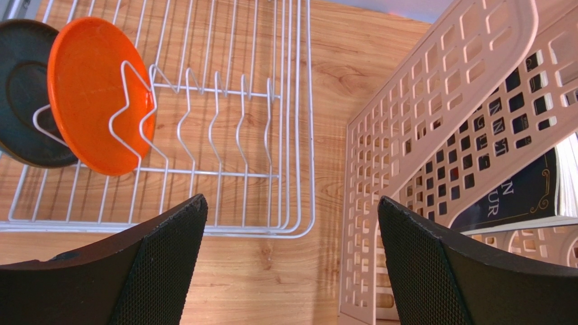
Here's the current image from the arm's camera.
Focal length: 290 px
Q: To set a cup down right next to the dark slate plate at (24, 95), which side of the image should it go on, left or right? Answer in JSON.
A: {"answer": "left"}
Q: If I push the dark slate plate at (24, 95) from its right side, will it move toward the centre or away from the centre of the photo? Answer in JSON.
A: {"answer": "away from the centre"}
Q: For a person standing where the camera is and facing the same way, which hand, left or right, is farther from the orange plate at (95, 95)? Answer in JSON.
A: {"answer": "right"}
Q: If you stood where the camera is, facing the same way, which way, left or right, would you turn your head to look straight at the orange plate at (95, 95)? Answer in JSON.
A: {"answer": "left"}
